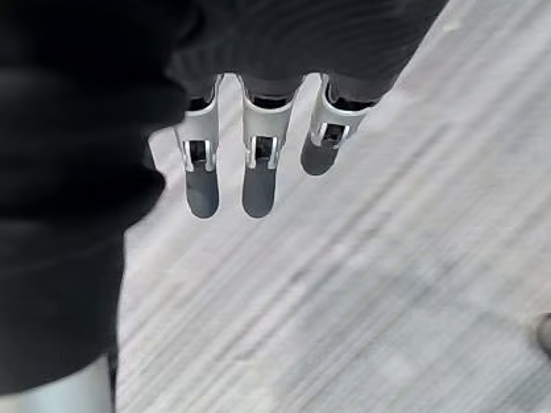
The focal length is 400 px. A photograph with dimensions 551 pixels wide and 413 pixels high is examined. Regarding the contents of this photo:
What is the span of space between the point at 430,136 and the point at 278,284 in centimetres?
29.5

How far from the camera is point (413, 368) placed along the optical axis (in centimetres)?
51.2

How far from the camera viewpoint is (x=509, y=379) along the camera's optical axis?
19.28 inches

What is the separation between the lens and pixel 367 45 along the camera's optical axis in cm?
8.0

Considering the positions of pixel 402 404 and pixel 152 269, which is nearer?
pixel 402 404

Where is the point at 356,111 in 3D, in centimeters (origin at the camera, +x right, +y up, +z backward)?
(2.7, 3.2, -13.7)

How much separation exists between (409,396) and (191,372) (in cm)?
29.9

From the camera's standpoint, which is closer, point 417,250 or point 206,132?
point 206,132

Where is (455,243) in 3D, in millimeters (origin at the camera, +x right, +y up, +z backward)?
(229, -48, -537)

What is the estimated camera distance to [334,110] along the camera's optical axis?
136 millimetres

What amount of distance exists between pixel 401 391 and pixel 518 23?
0.517 m

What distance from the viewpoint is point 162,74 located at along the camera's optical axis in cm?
5.4

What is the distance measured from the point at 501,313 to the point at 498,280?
0.040 meters

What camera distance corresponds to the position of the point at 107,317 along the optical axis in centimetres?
5.8

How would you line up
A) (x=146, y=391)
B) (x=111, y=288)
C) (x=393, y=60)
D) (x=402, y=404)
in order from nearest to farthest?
(x=111, y=288) < (x=393, y=60) < (x=402, y=404) < (x=146, y=391)

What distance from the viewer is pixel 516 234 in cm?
52.4

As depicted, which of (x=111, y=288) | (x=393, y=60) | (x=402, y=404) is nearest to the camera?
(x=111, y=288)

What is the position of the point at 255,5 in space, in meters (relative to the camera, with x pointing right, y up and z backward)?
(-0.003, 0.031, -0.062)

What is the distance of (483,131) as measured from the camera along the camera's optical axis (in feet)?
1.846

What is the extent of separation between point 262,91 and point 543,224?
529mm

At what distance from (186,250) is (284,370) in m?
0.235

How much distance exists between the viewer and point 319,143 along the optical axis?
0.526 ft

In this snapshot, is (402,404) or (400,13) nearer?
(400,13)
